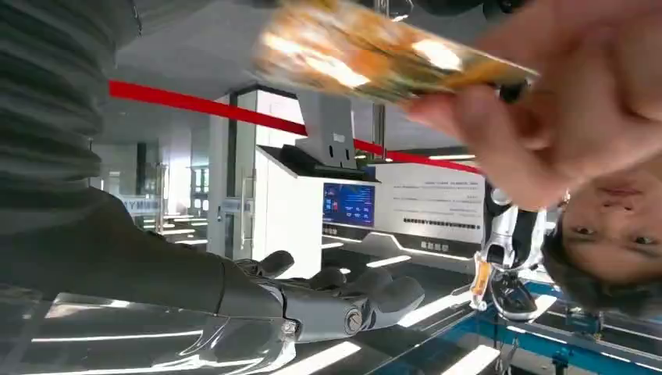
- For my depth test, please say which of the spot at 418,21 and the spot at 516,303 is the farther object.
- The spot at 418,21
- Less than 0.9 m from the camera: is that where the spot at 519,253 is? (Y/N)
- N
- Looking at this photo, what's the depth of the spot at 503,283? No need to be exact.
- About 1.8 m
